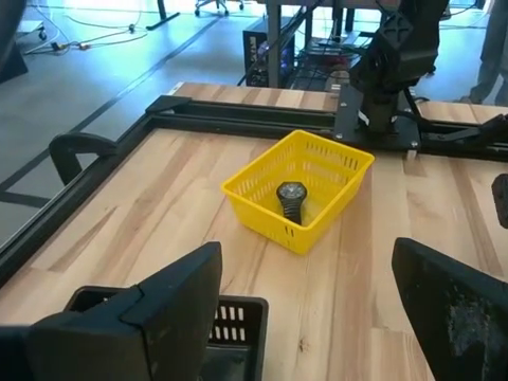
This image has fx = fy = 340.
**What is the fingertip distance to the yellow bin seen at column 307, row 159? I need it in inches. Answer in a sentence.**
The straight-line distance between the gripper tips and the yellow bin seen at column 307, row 159 is 14.2 inches.

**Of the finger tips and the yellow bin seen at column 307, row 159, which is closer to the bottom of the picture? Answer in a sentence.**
The finger tips are nearer the bottom of the picture than the yellow bin seen at column 307, row 159.

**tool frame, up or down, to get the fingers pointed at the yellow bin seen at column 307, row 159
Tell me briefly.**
It's down.

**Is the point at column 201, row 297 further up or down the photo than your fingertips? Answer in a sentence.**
The point at column 201, row 297 is further down in the photo.

